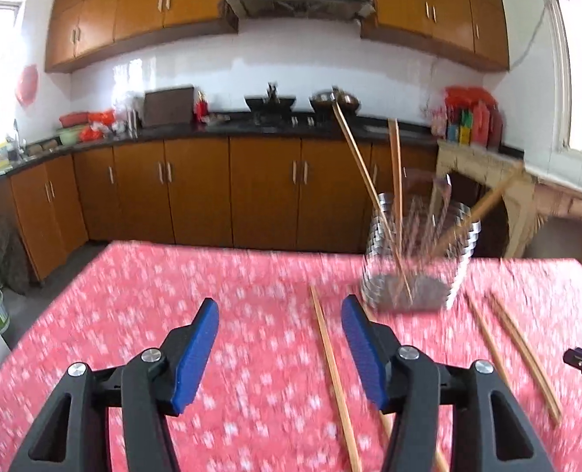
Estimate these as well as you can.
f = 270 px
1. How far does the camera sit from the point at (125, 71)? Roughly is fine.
153 cm.
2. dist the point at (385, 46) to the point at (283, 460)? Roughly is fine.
214 cm.
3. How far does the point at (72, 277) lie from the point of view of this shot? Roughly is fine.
117 cm.
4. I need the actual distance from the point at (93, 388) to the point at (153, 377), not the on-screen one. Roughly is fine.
2 cm.
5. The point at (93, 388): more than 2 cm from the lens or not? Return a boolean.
True
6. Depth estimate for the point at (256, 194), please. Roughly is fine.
141 cm.
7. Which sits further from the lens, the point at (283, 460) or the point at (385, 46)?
The point at (385, 46).
